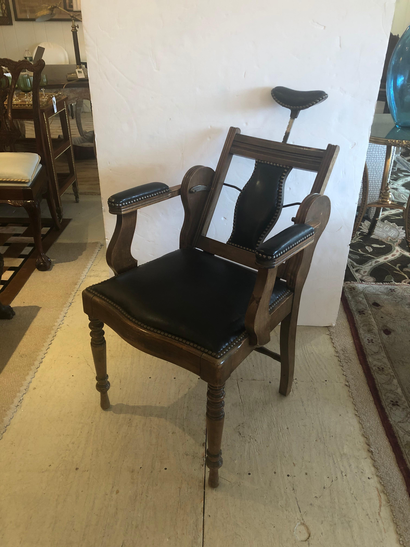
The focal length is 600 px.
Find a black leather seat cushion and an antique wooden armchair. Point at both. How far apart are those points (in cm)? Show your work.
Black leather seat cushion: at (188, 298), depth ≈ 173.7 cm
Antique wooden armchair: at (214, 275), depth ≈ 186.3 cm
Offset across the image ≈ 10.1 cm
Depth offset = 186.3 − 173.7 = 12.6 cm
Straight-line distance = √(offset across the image² + depth offset²) = √(10.1² + 12.6²) = 16.1 cm
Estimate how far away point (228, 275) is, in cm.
187.5
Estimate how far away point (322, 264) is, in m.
2.316
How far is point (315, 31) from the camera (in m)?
1.933
